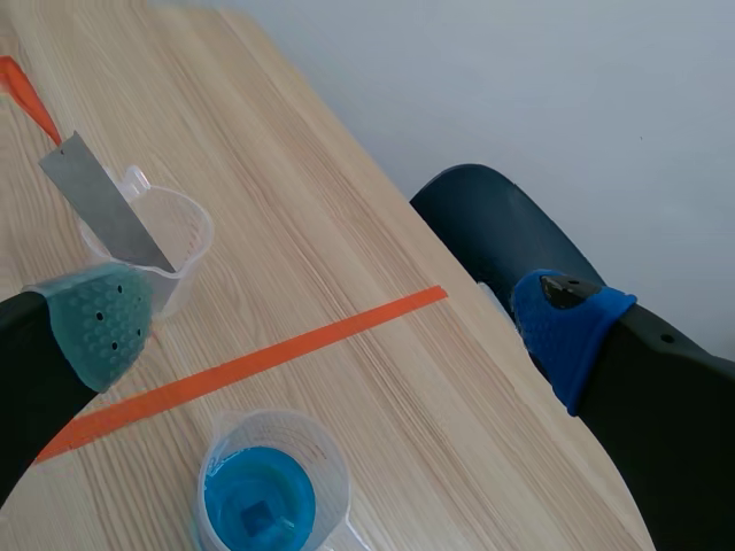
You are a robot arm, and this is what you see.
How far away from the viewer does the surface at (471,153) sit, in millimetres?
1164 millimeters
Please report how much more distance separates the camera from the surface at (619,96) than from the surface at (162,277). In millimetres, please.
701 millimeters
I need to know which is nearer the camera, the surface at (339,279) or the surface at (36,521).
the surface at (36,521)
How far off is the surface at (267,184) from whoever took this picture, in millimetres?
560 millimeters
Guess how far the surface at (341,31) is from the lens. In millimetres, please.
981 millimeters
What's the 3D distance the surface at (341,31) to the surface at (339,279), in millimetres?
715 millimeters
